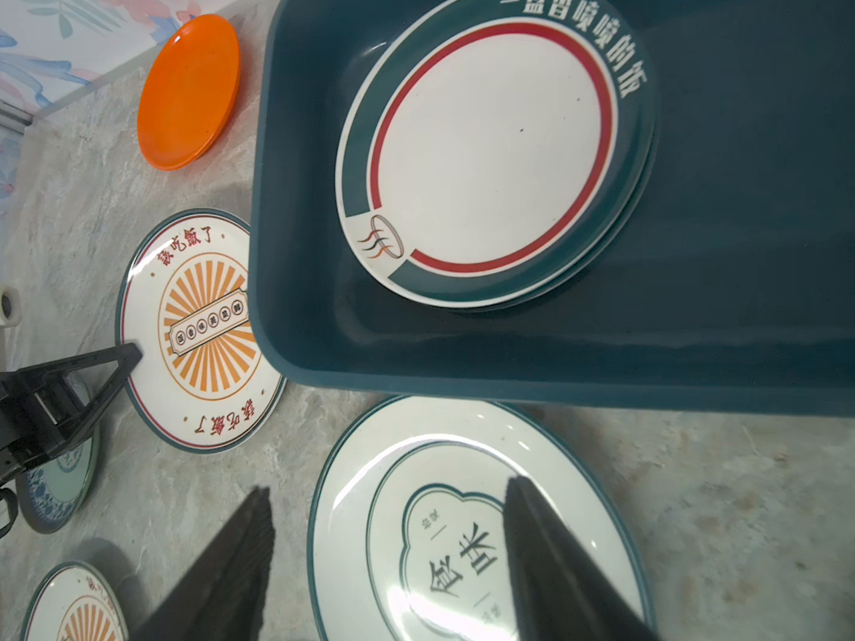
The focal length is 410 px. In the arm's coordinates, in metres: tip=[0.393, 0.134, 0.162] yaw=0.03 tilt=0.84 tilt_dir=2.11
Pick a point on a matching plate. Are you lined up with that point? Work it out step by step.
Matching plate: pixel (497, 137)
Going straight down, the gripper lands at: (511, 446)
Gap right in the image ≈ 0.006 m (as if seen from straight overhead; perspective puts the point's pixel left of the landing spot)
Gap up in the image ≈ 0.158 m
Image right, in the arm's axes = (cos(yaw), sin(yaw)) = (cos(0.03), sin(0.03)) = (1.000, 0.030)
Image up, in the arm's axes = (-sin(yaw), cos(yaw)) = (-0.030, 1.000)
Move = gap right × image right + gap up × image up = 0.006 × (1.000, 0.030) + 0.158 × (-0.030, 1.000) = (0.001, 0.158) m
New position = tip + move = (0.393, 0.134) + (0.001, 0.158) = (0.394, 0.292) m
Length of the move = √(0.001² + 0.158²) = 0.158 m
Lined up (within 0.02 m)? 0.158 ≥ 0.02, so no
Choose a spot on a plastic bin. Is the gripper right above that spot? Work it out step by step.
Plastic bin: pixel (790, 280)
Going straight down, the gripper lands at: (511, 446)
Gap right in the image ≈ 0.122 m
Gap up in the image ≈ 0.070 m
Image right, in the arm's axes = (cos(yaw), sin(yaw)) = (cos(0.03), sin(0.03)) = (1.000, 0.030)
Image up, in the arm's axes = (-sin(yaw), cos(yaw)) = (-0.030, 1.000)
Move = gap right × image right + gap up × image up = 0.122 × (1.000, 0.030) + 0.070 × (-0.030, 1.000) = (0.120, 0.074) m
New position = tip + move = (0.393, 0.134) + (0.120, 0.074) = (0.513, 0.208) m
Length of the move = √(0.120² + 0.074²) = 0.141 m
Lined up (within 0.02 m)? 0.141 ≥ 0.02, so no
